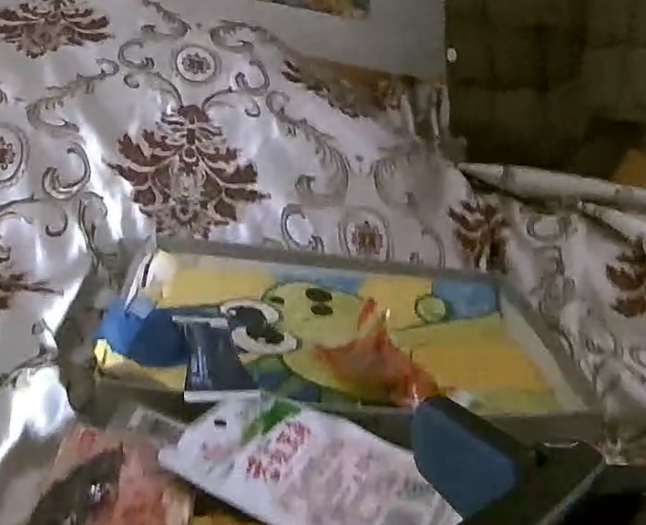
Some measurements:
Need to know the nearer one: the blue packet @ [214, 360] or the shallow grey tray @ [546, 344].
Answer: The blue packet, I think.
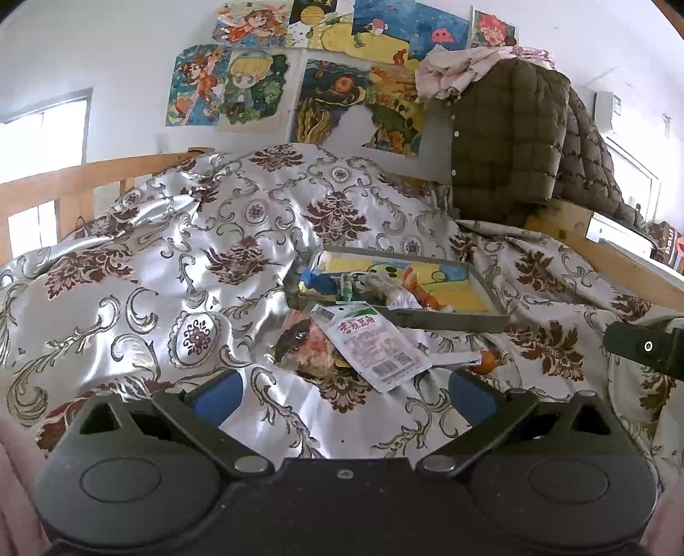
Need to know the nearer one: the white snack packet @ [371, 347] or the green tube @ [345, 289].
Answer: The white snack packet, I think.
